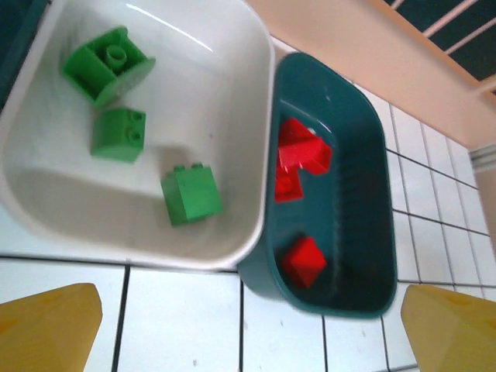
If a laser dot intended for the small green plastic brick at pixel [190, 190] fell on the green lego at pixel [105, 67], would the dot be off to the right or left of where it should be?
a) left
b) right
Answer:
a
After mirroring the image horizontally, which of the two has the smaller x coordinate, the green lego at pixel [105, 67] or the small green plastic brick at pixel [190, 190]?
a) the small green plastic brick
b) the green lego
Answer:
a
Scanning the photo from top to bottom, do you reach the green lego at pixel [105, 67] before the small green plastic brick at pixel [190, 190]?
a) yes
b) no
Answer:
a
